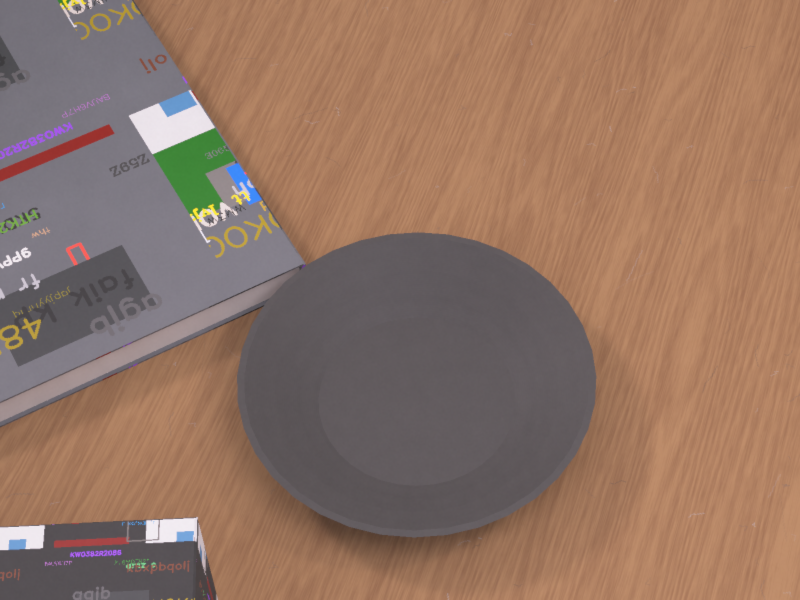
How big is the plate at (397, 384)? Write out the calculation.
Actual size ≈ 14.7 cm
Endpoints: (237, 384), (595, 384)
Size in the image = 595 − 237 = 358 px
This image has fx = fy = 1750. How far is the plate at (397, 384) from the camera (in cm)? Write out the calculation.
Distance = focal length × actual size ÷ size in the image = 1750 × 14.7 ÷ 358 = 71.9 cm
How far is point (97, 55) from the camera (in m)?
0.829
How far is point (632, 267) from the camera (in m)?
0.774
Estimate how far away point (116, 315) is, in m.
0.744
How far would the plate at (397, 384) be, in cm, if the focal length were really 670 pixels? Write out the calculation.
Distance = focal length × actual size ÷ size in the image = 670 × 14.7 ÷ 358 = 27.5 cm
